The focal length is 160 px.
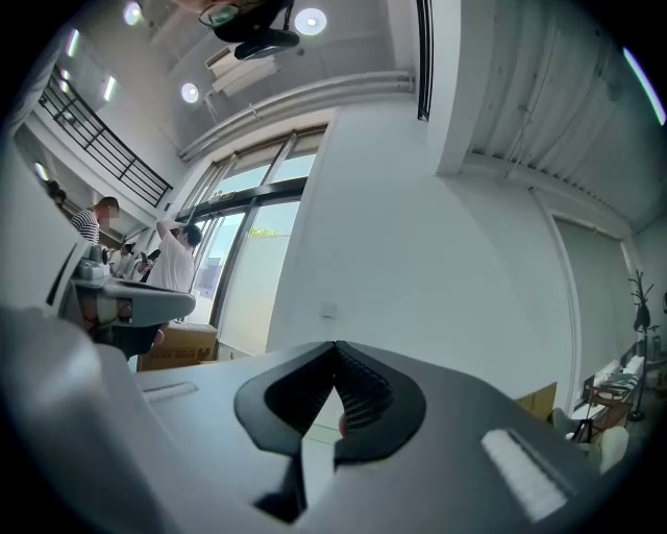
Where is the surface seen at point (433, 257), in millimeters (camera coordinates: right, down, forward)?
(604, -42, 892)

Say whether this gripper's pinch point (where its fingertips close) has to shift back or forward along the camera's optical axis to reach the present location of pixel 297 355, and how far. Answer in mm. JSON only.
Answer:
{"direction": "back", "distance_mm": 23}

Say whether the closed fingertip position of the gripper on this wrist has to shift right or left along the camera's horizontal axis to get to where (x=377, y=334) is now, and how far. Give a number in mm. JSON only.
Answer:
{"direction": "right", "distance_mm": 236}

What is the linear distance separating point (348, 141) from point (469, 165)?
1303 mm

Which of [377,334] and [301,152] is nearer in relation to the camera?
[377,334]

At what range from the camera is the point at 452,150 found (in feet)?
2.830

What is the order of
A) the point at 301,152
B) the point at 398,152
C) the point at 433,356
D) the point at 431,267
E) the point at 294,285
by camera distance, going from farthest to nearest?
the point at 301,152
the point at 398,152
the point at 294,285
the point at 431,267
the point at 433,356

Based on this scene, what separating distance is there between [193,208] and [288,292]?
3.252 metres

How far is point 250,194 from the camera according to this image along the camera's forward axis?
197.3cm

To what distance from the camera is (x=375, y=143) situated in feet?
4.770

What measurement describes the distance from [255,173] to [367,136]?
2.049 m

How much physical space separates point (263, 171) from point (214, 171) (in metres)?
2.464

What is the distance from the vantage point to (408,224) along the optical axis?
39.81 inches

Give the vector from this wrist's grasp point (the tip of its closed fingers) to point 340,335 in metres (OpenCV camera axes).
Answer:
(0.031, 0.353, 0.742)

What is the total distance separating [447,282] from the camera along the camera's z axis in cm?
81.7

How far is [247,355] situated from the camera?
1.229 metres

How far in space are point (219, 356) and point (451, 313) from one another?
206.3 cm

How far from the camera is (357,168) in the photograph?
1334 millimetres

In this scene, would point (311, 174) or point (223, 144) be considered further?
point (223, 144)

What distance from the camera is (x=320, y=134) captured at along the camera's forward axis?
102.94 inches

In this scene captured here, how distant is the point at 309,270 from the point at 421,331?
776 mm

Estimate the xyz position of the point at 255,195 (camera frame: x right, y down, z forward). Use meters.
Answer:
(-1.099, -0.937, 1.927)

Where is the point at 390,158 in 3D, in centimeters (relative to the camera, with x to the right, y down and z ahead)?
(52.3, -102.2, 131.1)

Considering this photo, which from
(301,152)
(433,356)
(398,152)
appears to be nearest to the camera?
(433,356)

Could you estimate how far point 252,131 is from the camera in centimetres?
271.3

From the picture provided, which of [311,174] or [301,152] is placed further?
[301,152]

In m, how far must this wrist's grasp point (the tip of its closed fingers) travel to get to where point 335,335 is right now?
0.828
